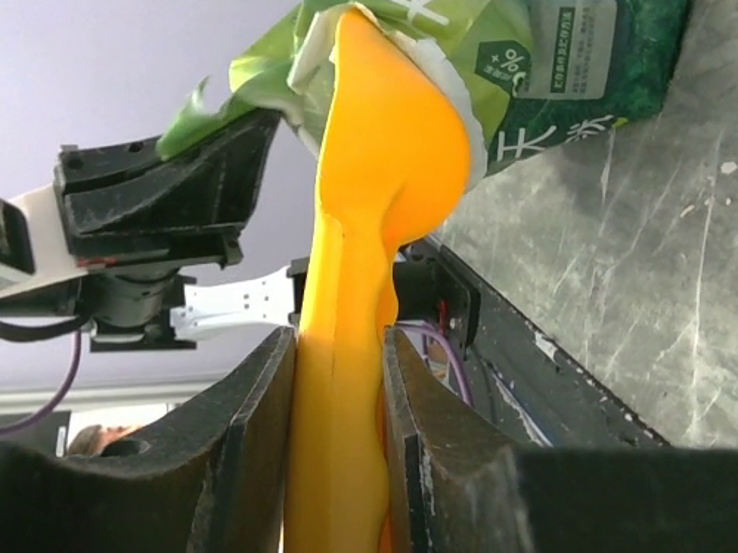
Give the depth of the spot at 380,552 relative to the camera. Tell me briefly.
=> Roughly 4.3 inches.
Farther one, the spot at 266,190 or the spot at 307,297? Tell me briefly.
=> The spot at 266,190 sits farther back.
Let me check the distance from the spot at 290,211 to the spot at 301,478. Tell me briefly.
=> ~29.8 inches
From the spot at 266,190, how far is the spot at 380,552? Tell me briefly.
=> It's about 29.9 inches.
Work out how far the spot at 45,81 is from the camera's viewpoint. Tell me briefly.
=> About 28.9 inches from the camera.
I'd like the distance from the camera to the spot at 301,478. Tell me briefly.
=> 4.5 inches or so.
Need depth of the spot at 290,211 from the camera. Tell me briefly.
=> Depth: 33.5 inches.
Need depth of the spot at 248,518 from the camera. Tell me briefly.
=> Depth: 3.2 inches.
